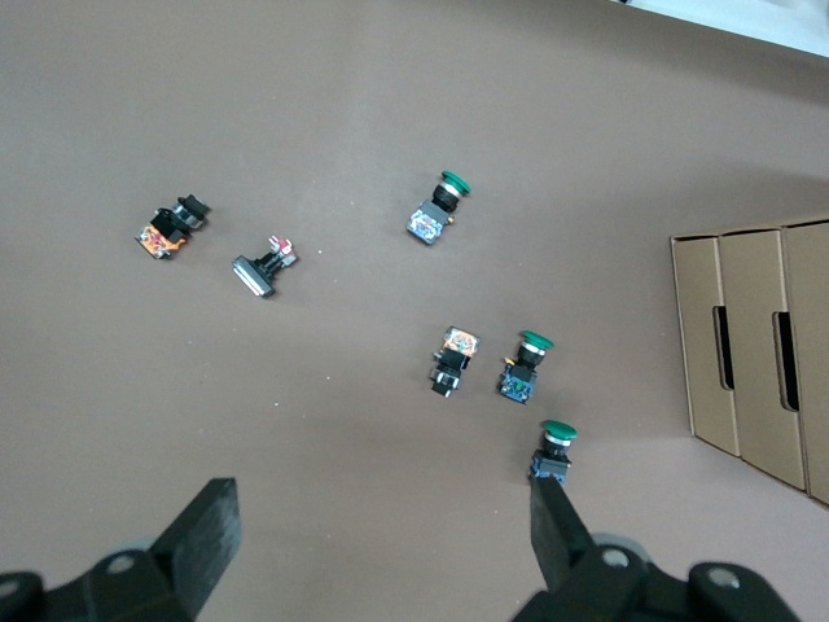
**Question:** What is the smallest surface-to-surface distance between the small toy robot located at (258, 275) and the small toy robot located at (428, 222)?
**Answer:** 127 mm.

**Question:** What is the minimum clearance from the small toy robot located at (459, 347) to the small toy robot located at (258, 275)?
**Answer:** 187 mm.

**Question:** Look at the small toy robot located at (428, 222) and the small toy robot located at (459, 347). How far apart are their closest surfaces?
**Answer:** 95 mm.

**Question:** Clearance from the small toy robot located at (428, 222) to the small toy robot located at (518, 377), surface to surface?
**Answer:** 144 mm.

